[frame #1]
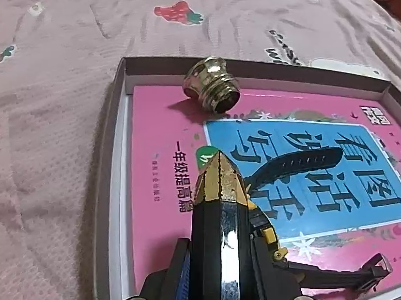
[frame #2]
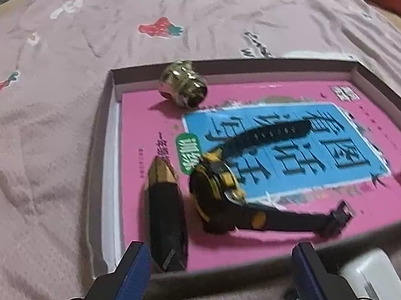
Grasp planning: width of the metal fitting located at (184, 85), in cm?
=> 4.8
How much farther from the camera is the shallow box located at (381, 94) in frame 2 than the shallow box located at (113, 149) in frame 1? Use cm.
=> 12.8
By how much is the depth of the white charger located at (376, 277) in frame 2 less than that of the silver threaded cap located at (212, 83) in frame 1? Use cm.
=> 6.2
